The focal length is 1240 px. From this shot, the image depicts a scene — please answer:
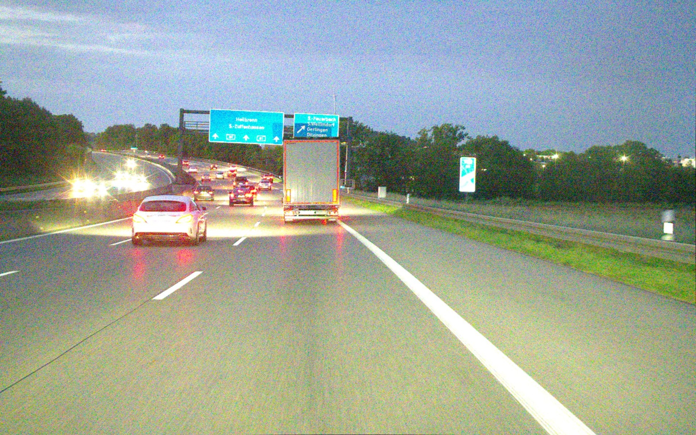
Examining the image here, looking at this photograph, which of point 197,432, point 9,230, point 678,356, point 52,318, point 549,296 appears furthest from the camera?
point 9,230

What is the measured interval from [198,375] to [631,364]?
154 inches

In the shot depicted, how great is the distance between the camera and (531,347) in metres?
12.4

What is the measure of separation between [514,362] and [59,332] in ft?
16.9

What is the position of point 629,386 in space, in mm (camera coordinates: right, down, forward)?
(2274, 1384, 9964)

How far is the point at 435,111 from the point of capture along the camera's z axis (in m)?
55.1

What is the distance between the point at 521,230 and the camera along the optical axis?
128ft

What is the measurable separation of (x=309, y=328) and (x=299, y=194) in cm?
4016

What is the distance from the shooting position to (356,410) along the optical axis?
8.78 metres

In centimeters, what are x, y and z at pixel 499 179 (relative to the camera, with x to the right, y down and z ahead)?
(681, -149, 5513)

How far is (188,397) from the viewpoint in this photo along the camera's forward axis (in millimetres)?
9270

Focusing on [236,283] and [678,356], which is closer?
[678,356]

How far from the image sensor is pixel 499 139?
55.1 metres

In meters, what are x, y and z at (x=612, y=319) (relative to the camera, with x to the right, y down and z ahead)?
(3.26, 1.30, 15.18)

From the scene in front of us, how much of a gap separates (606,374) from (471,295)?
308 inches

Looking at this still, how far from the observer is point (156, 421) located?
8319 mm

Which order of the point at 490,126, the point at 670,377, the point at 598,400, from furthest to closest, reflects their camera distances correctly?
the point at 490,126, the point at 670,377, the point at 598,400

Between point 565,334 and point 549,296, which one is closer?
point 565,334

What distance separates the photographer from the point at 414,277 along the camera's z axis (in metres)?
22.5

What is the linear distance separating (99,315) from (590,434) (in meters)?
8.78

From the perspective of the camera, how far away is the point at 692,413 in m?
8.72

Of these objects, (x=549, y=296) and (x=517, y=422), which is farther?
(x=549, y=296)

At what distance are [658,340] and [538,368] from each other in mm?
2723
